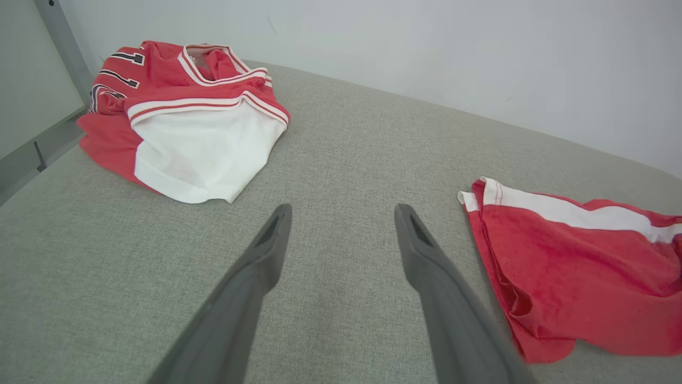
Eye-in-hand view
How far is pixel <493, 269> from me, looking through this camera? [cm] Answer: The camera is 21.8 cm from pixel <493, 269>.
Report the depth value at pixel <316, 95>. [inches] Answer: 14.8 in, roughly.
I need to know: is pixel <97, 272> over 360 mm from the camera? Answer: No
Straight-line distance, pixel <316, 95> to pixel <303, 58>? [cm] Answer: Straight line: 27.5 cm.
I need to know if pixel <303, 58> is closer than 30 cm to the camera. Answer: No
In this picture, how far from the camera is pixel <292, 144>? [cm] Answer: Somewhere near 28.5 cm.
